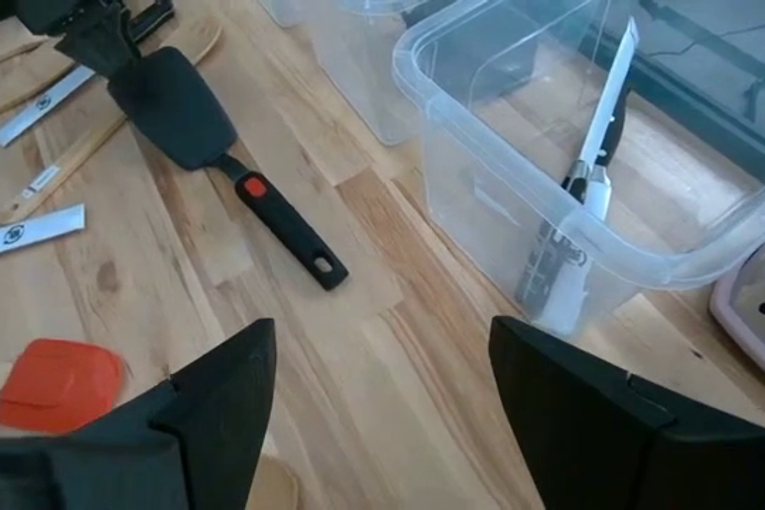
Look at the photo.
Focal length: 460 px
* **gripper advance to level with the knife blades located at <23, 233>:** 11.3in
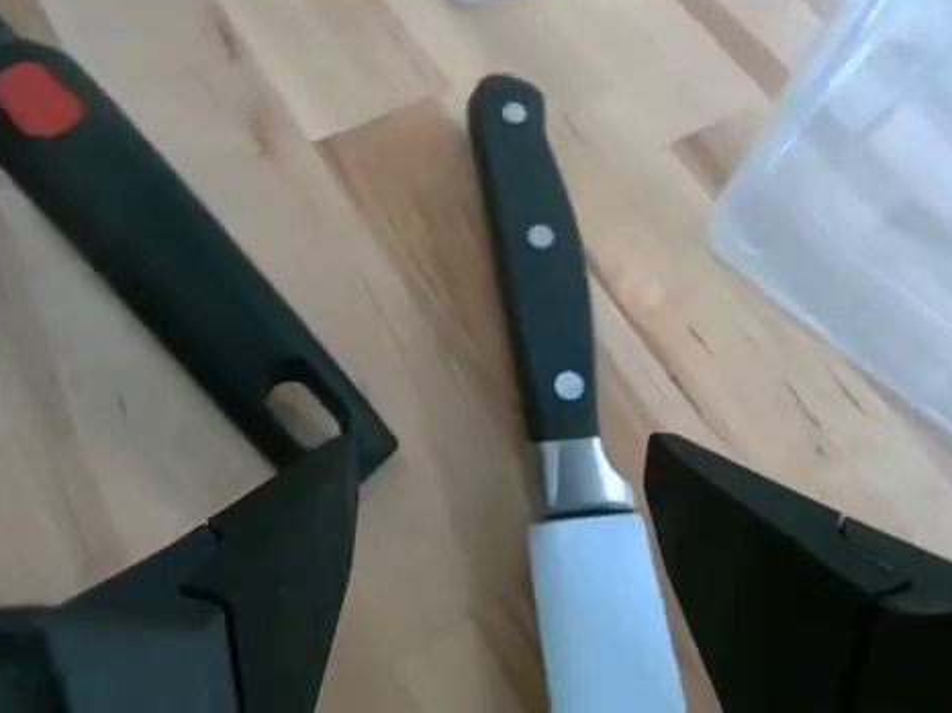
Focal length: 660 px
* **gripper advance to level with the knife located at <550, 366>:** 1.5in
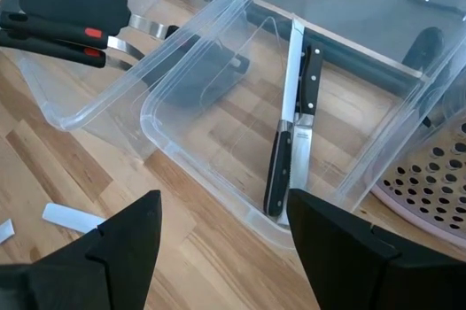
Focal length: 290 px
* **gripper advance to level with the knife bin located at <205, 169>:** 4.5in
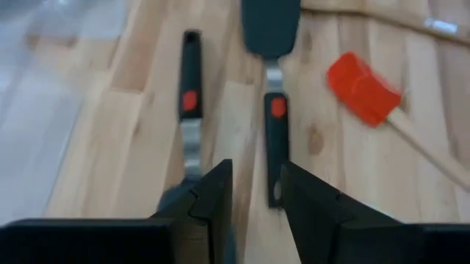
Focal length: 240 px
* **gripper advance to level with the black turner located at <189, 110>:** 5.2in
